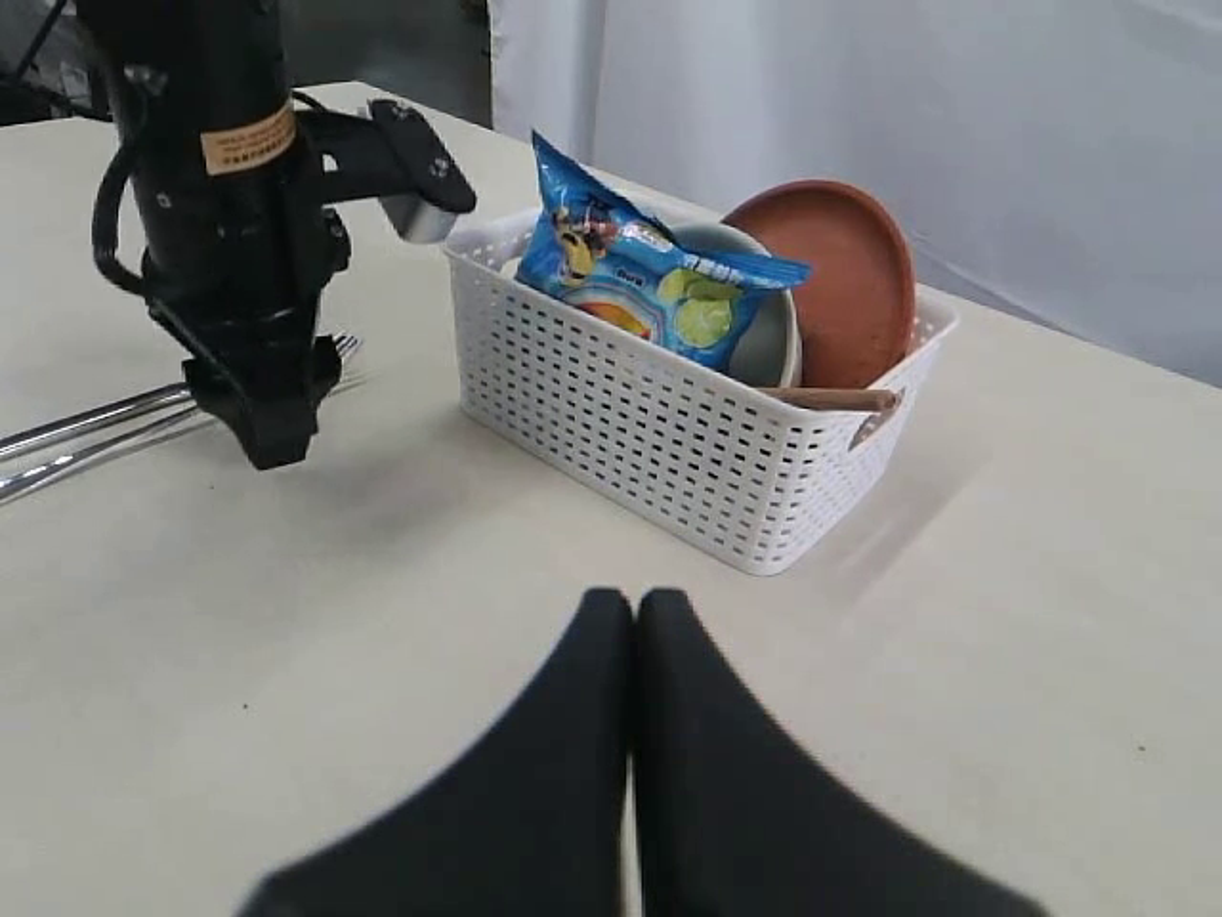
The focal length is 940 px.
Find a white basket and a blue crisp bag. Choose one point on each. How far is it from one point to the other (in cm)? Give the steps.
White basket: pixel (739, 472), depth ~ 38.2 cm
Blue crisp bag: pixel (600, 256), depth ~ 40.0 cm
Offset across the image ~ 10.7 cm
Depth offset = 40.0 - 38.2 = 1.8 cm
Distance = sqrt(offset across the image**2 + depth offset**2) = sqrt(10.7**2 + 1.8**2) = 10.9 cm
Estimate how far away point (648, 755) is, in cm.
9.4
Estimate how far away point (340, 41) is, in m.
2.128
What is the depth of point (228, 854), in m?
0.284
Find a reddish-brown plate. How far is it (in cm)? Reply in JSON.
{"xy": [854, 304], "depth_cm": 43.5}
